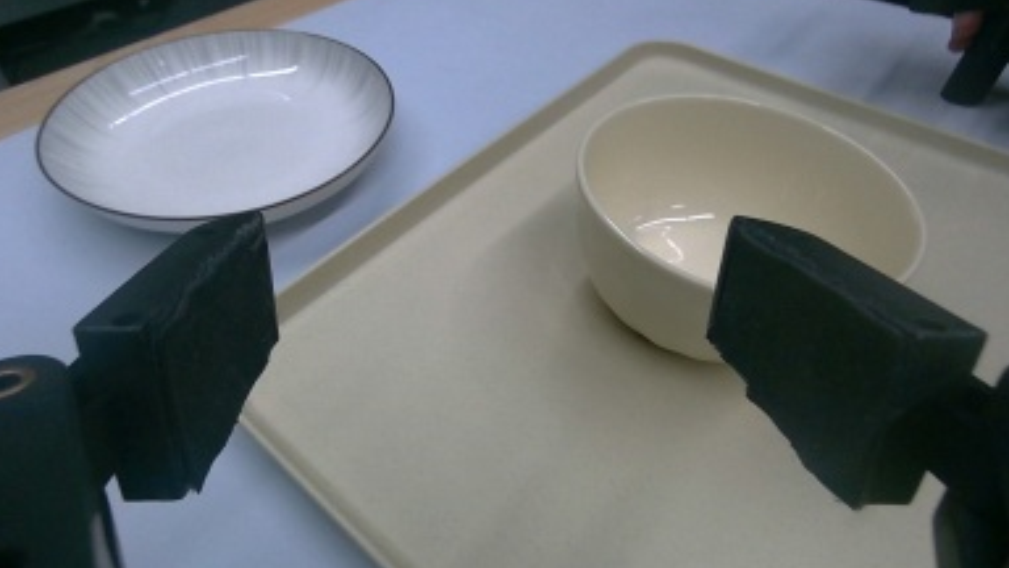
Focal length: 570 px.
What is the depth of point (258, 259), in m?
0.093
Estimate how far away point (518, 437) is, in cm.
20.9
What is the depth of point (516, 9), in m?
0.465
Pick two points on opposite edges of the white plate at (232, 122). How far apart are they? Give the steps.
Physical span: about 17.6 cm
Edges: (37, 150), (392, 110)
Apparent span = sqrt((392 - 37)^2 + (150 - 110)^2) = 357 px
